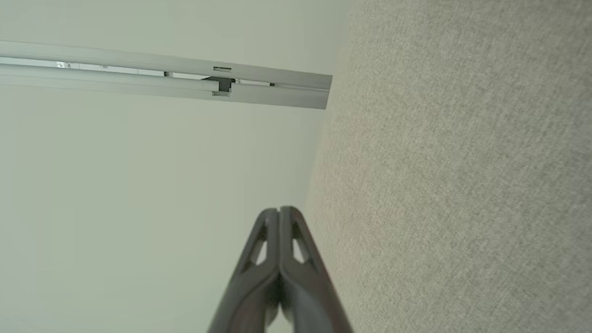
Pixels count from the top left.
<question>distance camera point [533, 286]
Round it.</question>
<answer>0.15 m</answer>
<question>Check if point [175, 154] is closer to camera than point [410, 141]. Answer yes or no.</question>
<answer>no</answer>
<question>Depth estimate for point [263, 87], please. Round it.</question>
<answer>0.75 m</answer>
<question>Is point [16, 48] located more distant from the camera compared to point [100, 196]? Answer yes or no.</question>
<answer>no</answer>
<question>Quick one: depth of point [18, 75]? Round it.</question>
<answer>0.63 m</answer>
